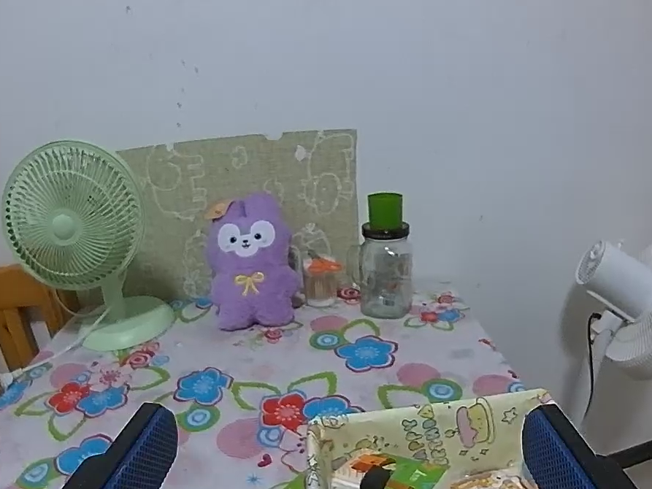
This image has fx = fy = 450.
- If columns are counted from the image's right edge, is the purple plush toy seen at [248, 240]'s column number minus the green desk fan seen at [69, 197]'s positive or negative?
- negative
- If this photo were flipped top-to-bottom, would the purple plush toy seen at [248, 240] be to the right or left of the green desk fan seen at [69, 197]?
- right
